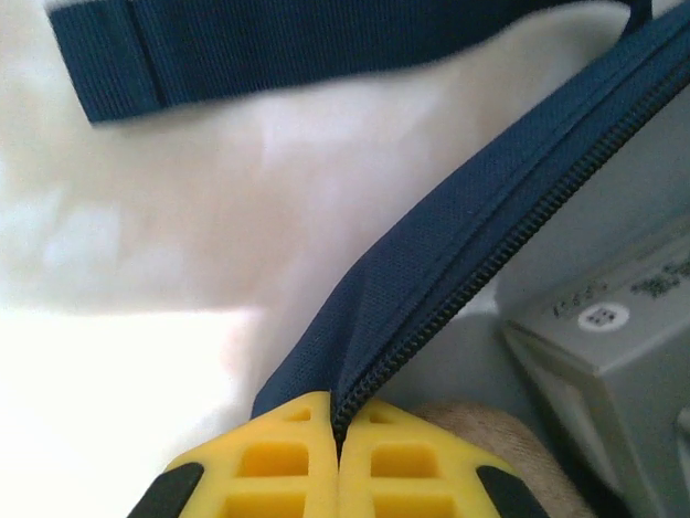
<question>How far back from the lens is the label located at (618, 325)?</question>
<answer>102 mm.</answer>
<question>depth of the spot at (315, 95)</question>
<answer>113 mm.</answer>
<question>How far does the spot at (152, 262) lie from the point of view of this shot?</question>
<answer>112 mm.</answer>
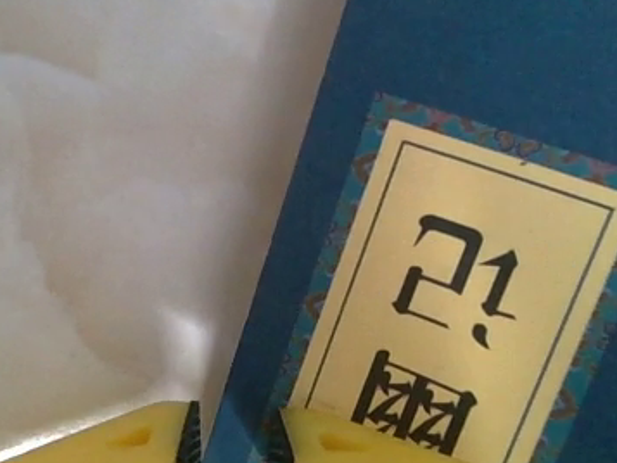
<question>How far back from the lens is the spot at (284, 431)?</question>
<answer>85 mm.</answer>
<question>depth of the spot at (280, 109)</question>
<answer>91 mm.</answer>
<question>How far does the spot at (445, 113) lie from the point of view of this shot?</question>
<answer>79 mm.</answer>
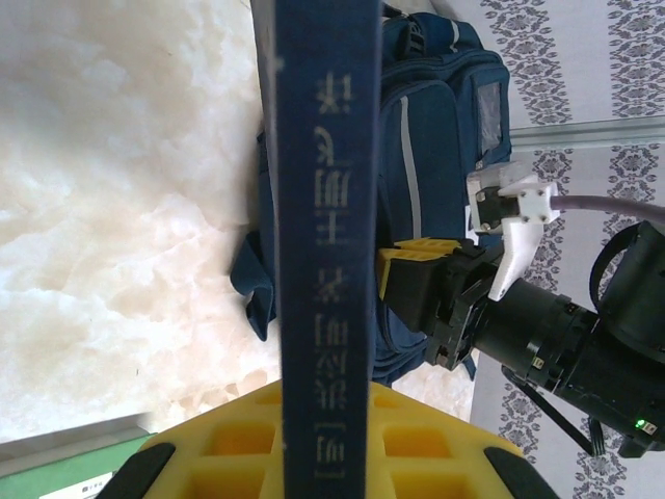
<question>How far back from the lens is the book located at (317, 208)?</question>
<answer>44 mm.</answer>
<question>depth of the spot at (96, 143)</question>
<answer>201 mm.</answer>
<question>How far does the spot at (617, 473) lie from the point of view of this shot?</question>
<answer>679 mm.</answer>
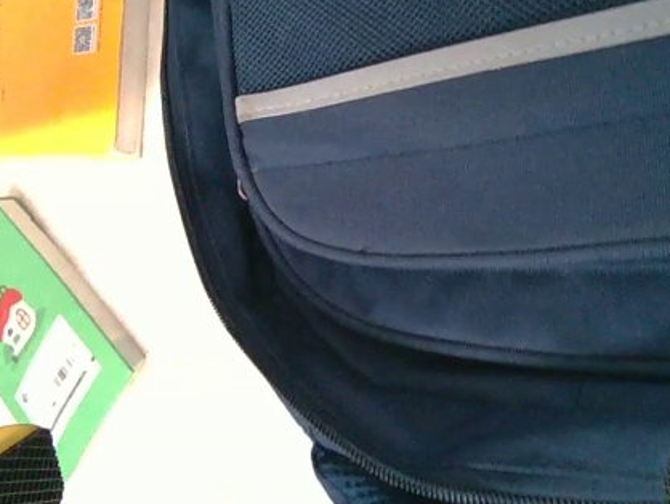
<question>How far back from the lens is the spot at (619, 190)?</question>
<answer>167 mm.</answer>
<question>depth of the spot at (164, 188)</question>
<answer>327 mm.</answer>
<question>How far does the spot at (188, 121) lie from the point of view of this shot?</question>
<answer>264 mm.</answer>
